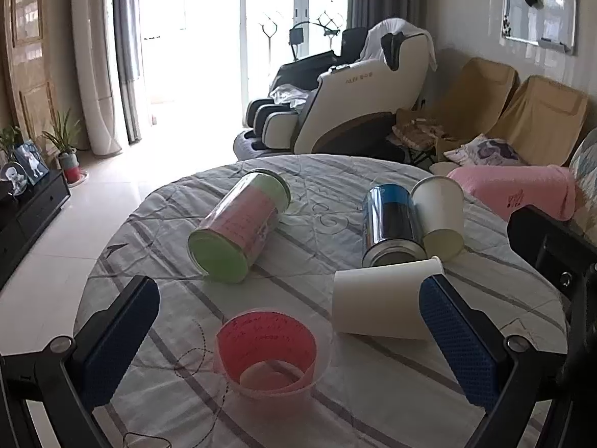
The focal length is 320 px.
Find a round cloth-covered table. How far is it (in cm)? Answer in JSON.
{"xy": [294, 437], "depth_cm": 16.4}
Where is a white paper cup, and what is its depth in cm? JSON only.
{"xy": [378, 301], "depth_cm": 21.9}
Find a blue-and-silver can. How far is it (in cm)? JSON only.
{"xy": [390, 228], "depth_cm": 29.3}
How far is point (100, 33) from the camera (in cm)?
196.8
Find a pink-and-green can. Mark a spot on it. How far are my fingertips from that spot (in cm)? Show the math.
Where the fingertips would meet: pixel (286, 268), depth ≈ 13.1 cm
Pink-and-green can: pixel (240, 233), depth ≈ 28.9 cm
Forward = object depth - fingertip depth = 28.9 - 13.1 = 15.8 cm
Right of the fingertips ≈ -4.3 cm
Down from the fingertips ≈ 0.9 cm
Distance = √(forward² + right² + down²) = √(15.8² + (-4.3)² + 0.9²) = 16.4 cm
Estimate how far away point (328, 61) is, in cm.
221.3
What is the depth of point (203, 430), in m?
0.164
